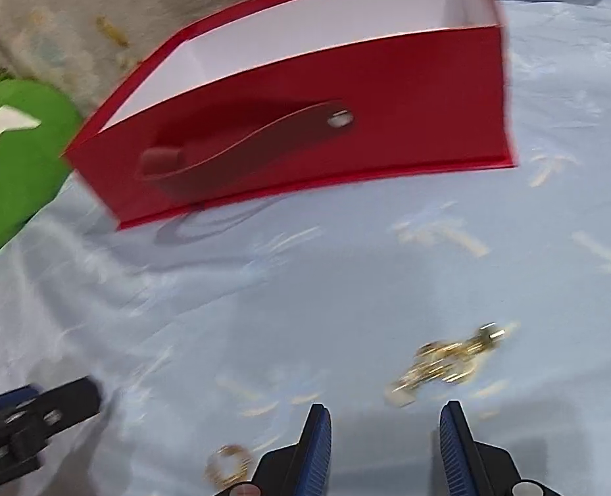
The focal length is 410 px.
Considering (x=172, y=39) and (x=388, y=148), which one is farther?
(x=172, y=39)

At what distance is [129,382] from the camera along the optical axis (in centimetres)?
19.7

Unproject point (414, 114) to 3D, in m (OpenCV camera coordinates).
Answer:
(0.058, -0.077, 0.217)

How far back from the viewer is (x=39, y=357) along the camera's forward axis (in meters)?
0.254

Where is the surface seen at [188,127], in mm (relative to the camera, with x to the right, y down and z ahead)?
(-79, -80, 254)

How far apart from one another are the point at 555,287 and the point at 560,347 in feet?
0.105

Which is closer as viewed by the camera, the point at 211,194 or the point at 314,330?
the point at 314,330

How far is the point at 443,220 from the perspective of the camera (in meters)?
0.205

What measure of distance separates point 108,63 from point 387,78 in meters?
0.535

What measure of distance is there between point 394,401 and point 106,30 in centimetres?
62.7

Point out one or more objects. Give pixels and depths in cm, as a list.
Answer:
- pearl (446,365): 14.2 cm
- red box (317,117): 22.9 cm

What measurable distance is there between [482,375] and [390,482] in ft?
0.171

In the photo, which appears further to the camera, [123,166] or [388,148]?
[123,166]

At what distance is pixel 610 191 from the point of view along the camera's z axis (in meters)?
0.181

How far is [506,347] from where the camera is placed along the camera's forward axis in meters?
0.138

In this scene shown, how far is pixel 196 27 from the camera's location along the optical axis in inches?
16.95

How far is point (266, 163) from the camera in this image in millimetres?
244

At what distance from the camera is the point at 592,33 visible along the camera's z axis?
1.004 feet
